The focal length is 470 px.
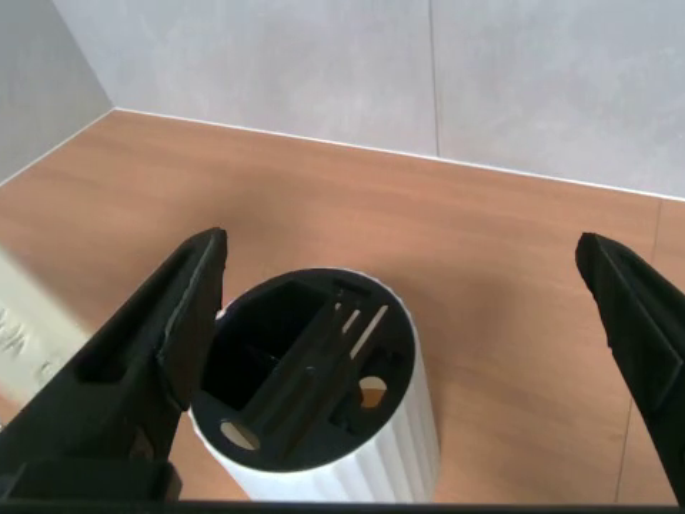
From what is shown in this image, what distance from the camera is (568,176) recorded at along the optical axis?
64.4 cm

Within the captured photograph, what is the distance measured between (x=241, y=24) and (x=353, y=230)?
1.222 ft

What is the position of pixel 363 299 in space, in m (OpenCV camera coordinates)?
(0.014, 0.028, 0.316)

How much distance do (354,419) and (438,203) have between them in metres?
0.472

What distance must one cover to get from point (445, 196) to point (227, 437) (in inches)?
19.98

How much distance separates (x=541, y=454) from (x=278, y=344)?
271mm

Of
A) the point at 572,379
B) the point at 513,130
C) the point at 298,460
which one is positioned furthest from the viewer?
the point at 513,130

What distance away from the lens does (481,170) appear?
686mm

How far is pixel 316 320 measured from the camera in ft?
1.013

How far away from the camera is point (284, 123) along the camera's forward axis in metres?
0.849

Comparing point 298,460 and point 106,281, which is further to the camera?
point 106,281

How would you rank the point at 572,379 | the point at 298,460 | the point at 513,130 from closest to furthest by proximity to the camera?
the point at 298,460, the point at 572,379, the point at 513,130

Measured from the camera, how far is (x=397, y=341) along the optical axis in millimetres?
291

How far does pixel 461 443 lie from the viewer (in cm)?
44.8

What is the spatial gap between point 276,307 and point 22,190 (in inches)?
34.72

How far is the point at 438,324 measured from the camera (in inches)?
21.26

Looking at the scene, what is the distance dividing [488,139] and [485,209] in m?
0.105

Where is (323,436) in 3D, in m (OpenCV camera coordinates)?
(-0.010, 0.098, 0.259)

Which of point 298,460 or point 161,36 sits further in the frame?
point 161,36

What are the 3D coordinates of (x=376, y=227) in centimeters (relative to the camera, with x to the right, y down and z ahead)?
(4.9, -4.3, 68.0)

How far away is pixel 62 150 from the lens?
1.019m

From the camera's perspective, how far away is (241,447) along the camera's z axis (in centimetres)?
26.4

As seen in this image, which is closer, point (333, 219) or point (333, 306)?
point (333, 306)
